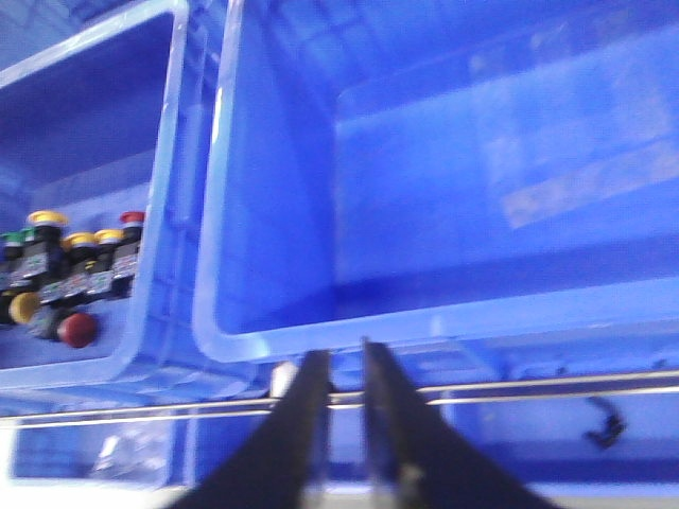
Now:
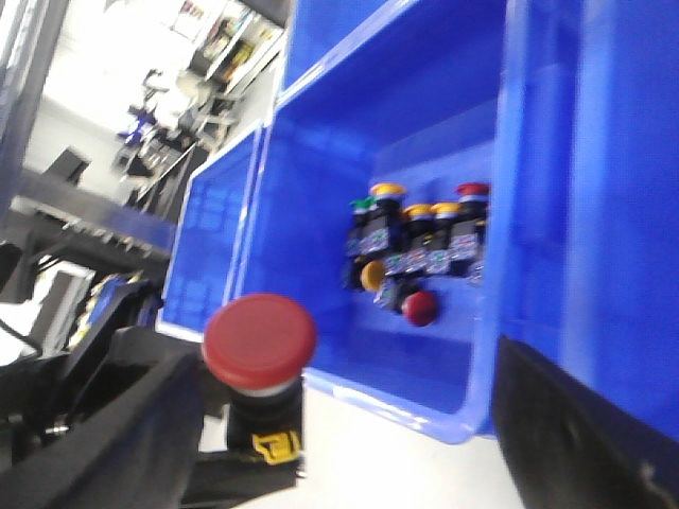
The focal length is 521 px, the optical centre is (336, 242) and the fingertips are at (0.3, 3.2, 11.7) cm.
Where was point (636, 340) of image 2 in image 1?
[245, 275]
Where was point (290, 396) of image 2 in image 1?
out of view
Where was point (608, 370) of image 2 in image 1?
[226, 290]
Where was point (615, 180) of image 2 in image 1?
[235, 173]
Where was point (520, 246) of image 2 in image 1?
[171, 229]
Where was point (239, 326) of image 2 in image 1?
out of view
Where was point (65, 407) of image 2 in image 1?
out of view
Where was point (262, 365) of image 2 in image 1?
out of view
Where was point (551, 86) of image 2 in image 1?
[196, 118]
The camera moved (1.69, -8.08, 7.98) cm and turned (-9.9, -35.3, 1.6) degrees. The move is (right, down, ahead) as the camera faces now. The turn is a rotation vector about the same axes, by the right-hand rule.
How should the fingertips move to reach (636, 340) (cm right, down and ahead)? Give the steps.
In image 1: (245, 275)
Lens distortion: small
With the camera's turn undone = (245, 275) rotated by (9.9, 35.3, -1.6) degrees = (584, 178)
Shift in y = 178 - 340 = -162 px
Pixels from centre = 178 - 242 = -64 px
Depth = (focal length * move down - pixels from centre * move ahead) / shift = (521 * (-8.08) - (-64) * 7.98) / (-162) = (-4209.68 - (-510.72)) / (-162) = -3698.96 / (-162) = 22.8 cm
Right of the camera = (x - centre x) * depth / focal length = (636 - 336) * 22.8 / 521 = 13.1 cm
Down from the camera = (y - centre y) * depth / focal length = (340 - 242) * 22.8 / 521 = 4.3 cm
From the fingertips = (right, down, depth) - fingertips = (13.1, 4.3, 22.8) - (0.3, 3.2, 11.7) = (12.8, 1.1, 11.1) cm
Is that point where the fingertips would close? no
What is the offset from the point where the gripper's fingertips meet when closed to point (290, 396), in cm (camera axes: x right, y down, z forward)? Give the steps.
In image 1: out of view, so can't triangulate
Depth by eye: about 17.6 cm
Right of the camera = (x - centre x) * depth / focal length = (290 - 336) * 17.6 / 521 = -1.6 cm
Down from the camera = (y - centre y) * depth / focal length = (396 - 242) * 17.6 / 521 = 5.2 cm
From the fingertips = (right, down, depth) - fingertips = (-1.6, 5.2, 17.6) - (0.3, 3.2, 11.7) = (-1.9, 2.0, 5.9) cm
Is that point where the fingertips would close? no
